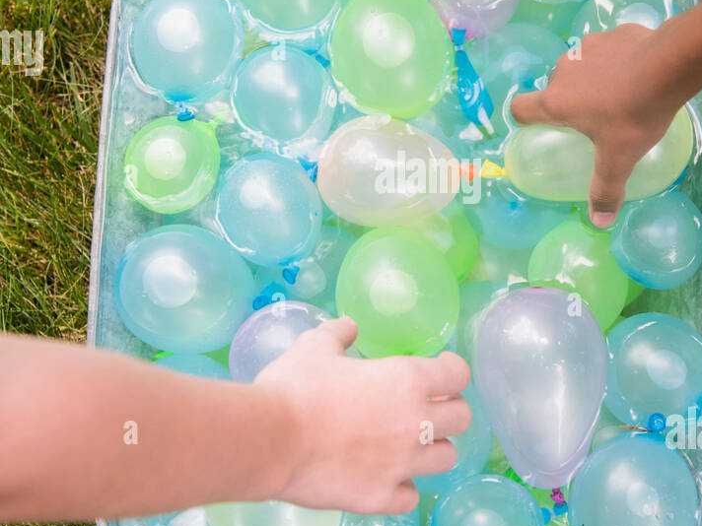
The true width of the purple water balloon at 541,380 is 76 mm.
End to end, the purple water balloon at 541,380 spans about 120 mm.
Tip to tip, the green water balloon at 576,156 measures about 116 mm.
